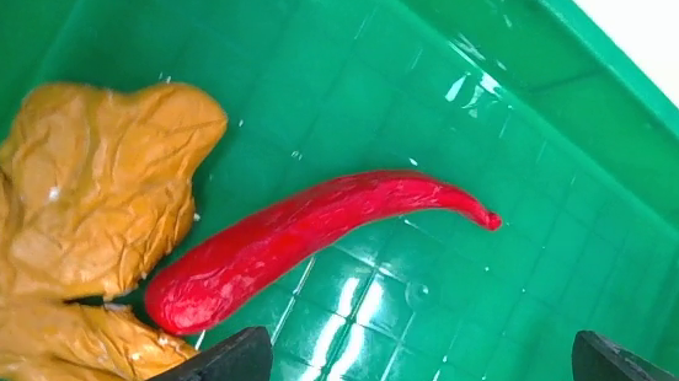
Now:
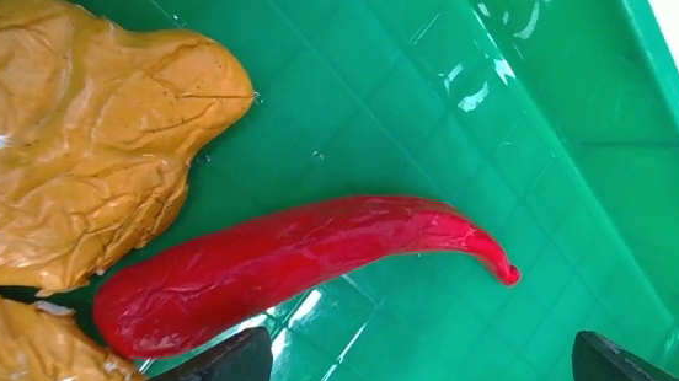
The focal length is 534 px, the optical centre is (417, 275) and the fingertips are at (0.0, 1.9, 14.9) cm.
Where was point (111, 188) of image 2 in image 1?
[135, 211]
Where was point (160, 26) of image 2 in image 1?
[150, 83]
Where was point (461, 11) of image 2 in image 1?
[390, 5]
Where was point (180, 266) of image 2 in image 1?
[198, 259]
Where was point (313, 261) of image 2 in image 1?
[299, 236]
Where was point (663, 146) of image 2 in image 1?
[592, 74]
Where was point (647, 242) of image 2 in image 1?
[624, 165]
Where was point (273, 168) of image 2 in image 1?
[260, 172]
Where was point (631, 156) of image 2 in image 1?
[573, 91]
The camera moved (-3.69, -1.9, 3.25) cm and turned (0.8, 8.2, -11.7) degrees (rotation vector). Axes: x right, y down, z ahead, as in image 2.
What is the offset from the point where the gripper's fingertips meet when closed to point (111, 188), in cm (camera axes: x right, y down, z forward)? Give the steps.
In image 1: (135, 211)
Lens distortion: small
With the camera's turn undone = (135, 211) rotated by (-0.8, -8.2, 11.7) degrees = (51, 144)
Disparity in x = 51 - 111 = -60 px
Pixels from centre = 51 - 417 = -366 px
Depth = (focal length * move right - pixels from centre * move ahead) / disparity = (534 * (-3.69) - (-366) * 3.25) / (-60) = (-1970.46 - (-1189.5)) / (-60) = -780.96 / (-60) = 13.0 cm
Right of the camera = (x - centre x) * depth / focal length = (111 - 417) * 13.0 / 534 = -7.4 cm
Down from the camera = (y - centre y) * depth / focal length = (188 - 275) * 13.0 / 534 = -2.1 cm
From the fingertips = (right, down, depth) - fingertips = (-7.4, -2.1, 13.0) - (0.0, 1.9, 14.9) = (-7.4, -4.0, -1.9) cm
Would the fingertips close on that exact spot? no
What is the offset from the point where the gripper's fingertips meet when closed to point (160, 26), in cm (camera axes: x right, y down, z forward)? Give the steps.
In image 1: (150, 83)
Lens distortion: small
With the camera's turn undone = (150, 83) rotated by (-0.8, -8.2, 11.7) degrees = (98, 14)
Disparity in x = 98 - 160 = -62 px
Pixels from centre = 98 - 417 = -319 px
Depth = (focal length * move right - pixels from centre * move ahead) / disparity = (534 * (-3.69) - (-319) * 3.25) / (-62) = (-1970.46 - (-1036.75)) / (-62) = -933.71 / (-62) = 15.1 cm
Right of the camera = (x - centre x) * depth / focal length = (160 - 417) * 15.1 / 534 = -7.3 cm
Down from the camera = (y - centre y) * depth / focal length = (26 - 275) * 15.1 / 534 = -7.0 cm
From the fingertips = (right, down, depth) - fingertips = (-7.3, -7.0, 15.1) - (0.0, 1.9, 14.9) = (-7.3, -8.9, 0.2) cm
Would the fingertips close on that exact spot? no
